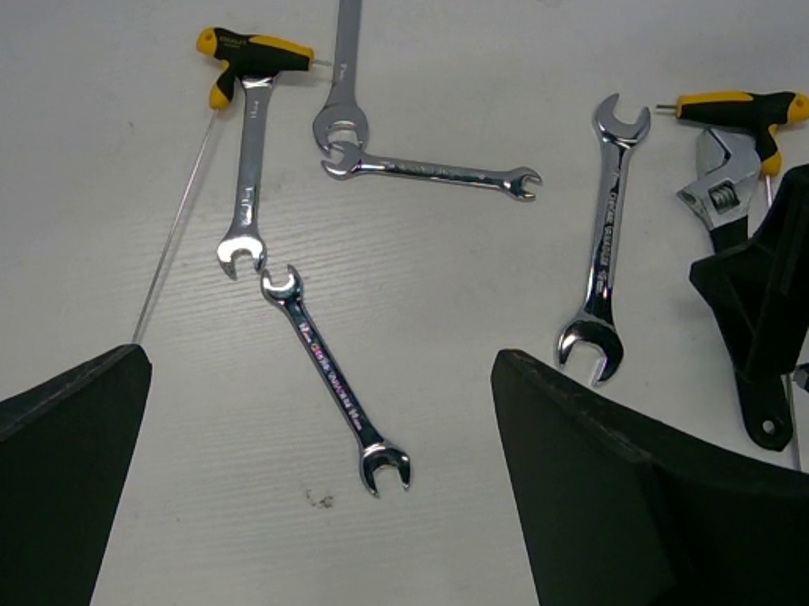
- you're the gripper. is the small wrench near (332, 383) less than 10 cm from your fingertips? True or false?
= false
